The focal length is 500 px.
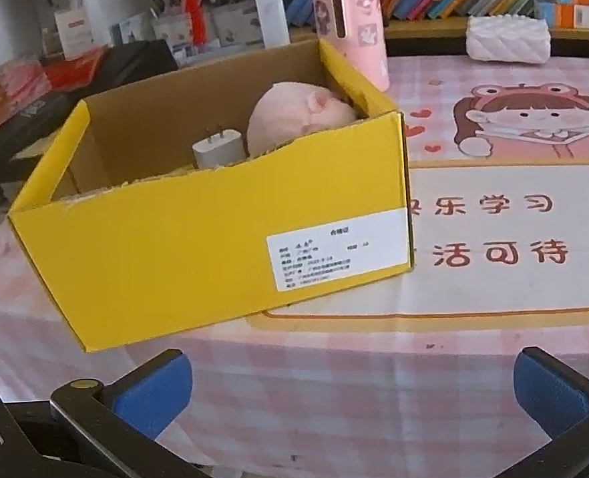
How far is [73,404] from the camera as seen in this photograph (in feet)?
0.292

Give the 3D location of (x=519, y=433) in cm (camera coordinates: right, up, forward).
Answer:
(14.5, -13.0, 28.7)

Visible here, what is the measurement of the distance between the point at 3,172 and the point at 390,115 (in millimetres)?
682

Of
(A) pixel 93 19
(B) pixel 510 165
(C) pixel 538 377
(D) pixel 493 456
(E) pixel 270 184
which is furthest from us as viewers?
(A) pixel 93 19

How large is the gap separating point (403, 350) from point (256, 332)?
0.095 metres

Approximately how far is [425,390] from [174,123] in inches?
12.96

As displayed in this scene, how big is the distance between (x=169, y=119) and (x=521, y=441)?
40.4 centimetres

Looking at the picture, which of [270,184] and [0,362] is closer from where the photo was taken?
[270,184]

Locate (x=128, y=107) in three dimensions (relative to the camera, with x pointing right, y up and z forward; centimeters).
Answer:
(-15.9, 12.2, 44.4)

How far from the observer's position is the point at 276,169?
27.2 centimetres

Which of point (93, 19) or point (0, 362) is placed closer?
point (0, 362)

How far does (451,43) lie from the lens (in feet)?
2.411

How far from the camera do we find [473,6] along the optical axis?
0.744m

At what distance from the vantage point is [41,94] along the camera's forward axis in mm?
782

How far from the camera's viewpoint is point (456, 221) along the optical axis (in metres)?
0.372

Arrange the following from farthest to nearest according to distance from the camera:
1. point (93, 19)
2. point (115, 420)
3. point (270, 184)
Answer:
point (93, 19)
point (270, 184)
point (115, 420)

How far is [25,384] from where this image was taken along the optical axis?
0.464m

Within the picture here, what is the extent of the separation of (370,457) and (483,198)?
0.227 metres

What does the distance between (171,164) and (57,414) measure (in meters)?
0.416

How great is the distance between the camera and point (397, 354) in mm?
283

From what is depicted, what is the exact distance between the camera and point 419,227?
0.375 metres

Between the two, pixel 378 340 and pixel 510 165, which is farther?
pixel 510 165

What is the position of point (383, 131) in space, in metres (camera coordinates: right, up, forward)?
(0.049, 0.060, 0.272)
